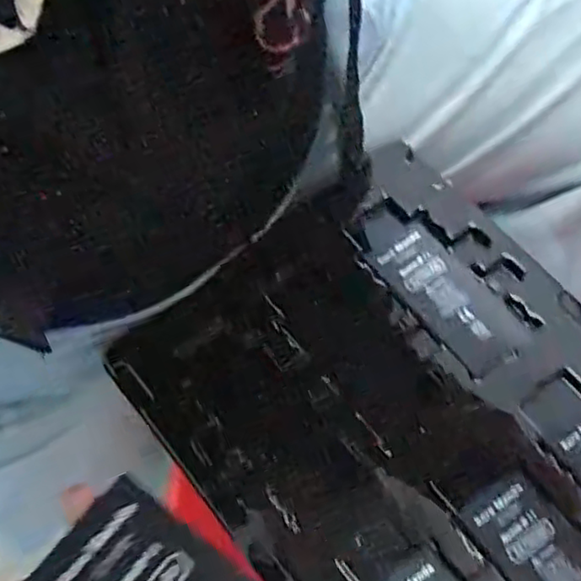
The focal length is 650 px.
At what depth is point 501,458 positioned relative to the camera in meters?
0.323

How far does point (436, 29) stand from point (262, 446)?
28.3 cm

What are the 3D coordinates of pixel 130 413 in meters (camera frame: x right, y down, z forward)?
(-0.114, 0.089, 0.473)

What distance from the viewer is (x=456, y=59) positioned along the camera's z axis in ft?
1.445

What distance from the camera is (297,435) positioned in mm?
347

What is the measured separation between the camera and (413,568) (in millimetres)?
304

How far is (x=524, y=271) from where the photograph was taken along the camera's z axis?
370 millimetres

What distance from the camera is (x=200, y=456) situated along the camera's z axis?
0.349m

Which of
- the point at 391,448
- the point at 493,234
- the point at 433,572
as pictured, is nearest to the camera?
the point at 433,572

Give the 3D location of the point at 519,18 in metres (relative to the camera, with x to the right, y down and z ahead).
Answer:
(0.148, -0.172, 0.438)

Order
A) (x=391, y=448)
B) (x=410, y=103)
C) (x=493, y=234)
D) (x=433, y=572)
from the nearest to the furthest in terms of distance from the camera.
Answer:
1. (x=433, y=572)
2. (x=391, y=448)
3. (x=493, y=234)
4. (x=410, y=103)

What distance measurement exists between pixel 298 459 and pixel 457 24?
11.54 inches

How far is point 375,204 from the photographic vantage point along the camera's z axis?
1.318ft

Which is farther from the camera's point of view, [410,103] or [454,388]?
[410,103]

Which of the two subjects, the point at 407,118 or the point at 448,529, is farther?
the point at 407,118

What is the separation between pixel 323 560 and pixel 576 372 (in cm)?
16.9

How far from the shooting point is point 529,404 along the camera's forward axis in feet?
1.100

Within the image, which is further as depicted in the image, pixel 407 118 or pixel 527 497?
pixel 407 118

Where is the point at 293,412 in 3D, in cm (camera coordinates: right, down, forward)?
(0.1, 6.7, 35.2)

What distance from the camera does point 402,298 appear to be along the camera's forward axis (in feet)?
1.241

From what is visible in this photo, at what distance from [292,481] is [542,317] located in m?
0.166

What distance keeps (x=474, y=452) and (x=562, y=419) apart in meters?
0.051

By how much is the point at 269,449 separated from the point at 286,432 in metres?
0.013
